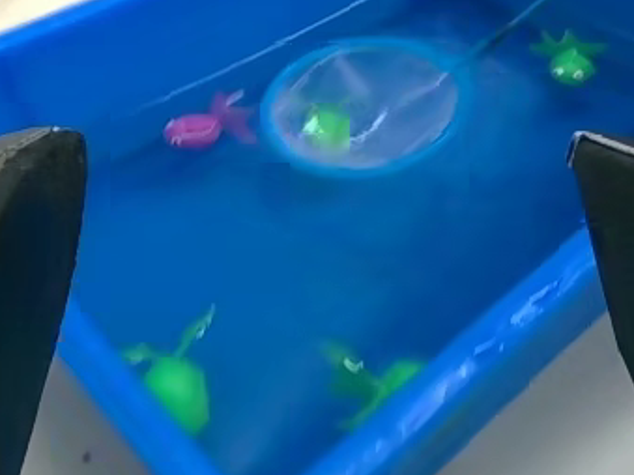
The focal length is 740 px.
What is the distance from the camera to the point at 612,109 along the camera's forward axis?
1.027 feet

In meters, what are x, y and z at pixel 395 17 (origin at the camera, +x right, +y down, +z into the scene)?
(0.038, -0.108, 0.357)

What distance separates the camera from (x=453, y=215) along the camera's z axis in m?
0.27

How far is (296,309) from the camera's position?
24.2cm

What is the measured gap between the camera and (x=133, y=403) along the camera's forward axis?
0.494ft

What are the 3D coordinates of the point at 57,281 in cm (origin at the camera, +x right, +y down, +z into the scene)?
(-3.0, 0.5, 8.4)

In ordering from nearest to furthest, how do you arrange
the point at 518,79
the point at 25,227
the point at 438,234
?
the point at 25,227 → the point at 438,234 → the point at 518,79

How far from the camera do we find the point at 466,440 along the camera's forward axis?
216mm

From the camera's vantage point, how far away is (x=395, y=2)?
0.35 metres

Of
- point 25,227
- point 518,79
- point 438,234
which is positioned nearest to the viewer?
point 25,227

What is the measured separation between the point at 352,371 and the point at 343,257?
0.145 feet

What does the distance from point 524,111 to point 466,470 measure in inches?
6.35

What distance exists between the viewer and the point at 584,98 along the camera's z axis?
31.7 cm

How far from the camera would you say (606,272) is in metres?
0.09

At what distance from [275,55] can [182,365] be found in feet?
0.50

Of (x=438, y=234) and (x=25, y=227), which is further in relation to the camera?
(x=438, y=234)

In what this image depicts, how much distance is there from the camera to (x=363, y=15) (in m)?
0.34

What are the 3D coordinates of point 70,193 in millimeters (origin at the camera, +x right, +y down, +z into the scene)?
(-31, -5, 90)

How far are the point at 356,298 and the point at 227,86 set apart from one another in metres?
0.11

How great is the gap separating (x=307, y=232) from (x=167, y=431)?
0.13 metres

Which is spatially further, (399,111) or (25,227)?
(399,111)

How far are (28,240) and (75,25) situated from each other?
19.7 cm
